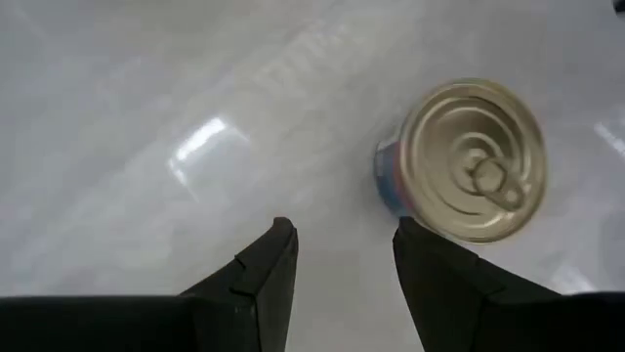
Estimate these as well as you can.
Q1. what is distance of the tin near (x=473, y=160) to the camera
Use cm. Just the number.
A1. 16.1

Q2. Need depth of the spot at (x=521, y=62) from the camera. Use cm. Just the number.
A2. 22.7

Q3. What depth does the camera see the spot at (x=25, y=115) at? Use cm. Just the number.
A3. 16.3

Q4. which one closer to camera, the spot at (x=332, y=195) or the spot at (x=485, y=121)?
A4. spot at (x=485, y=121)

